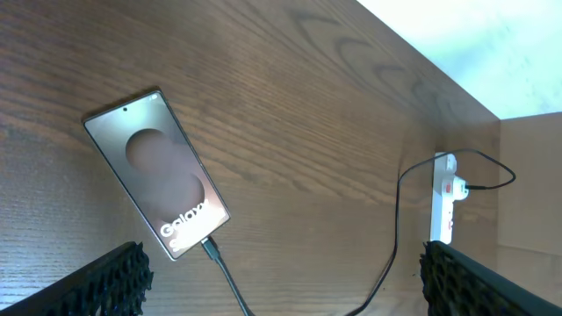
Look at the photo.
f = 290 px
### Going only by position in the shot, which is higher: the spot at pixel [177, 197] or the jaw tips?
the spot at pixel [177, 197]

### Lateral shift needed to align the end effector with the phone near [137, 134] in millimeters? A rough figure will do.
left 143

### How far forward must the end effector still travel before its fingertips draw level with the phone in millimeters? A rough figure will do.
189

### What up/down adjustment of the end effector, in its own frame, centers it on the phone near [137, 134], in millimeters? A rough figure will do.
down 29

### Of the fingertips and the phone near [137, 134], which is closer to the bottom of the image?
the fingertips

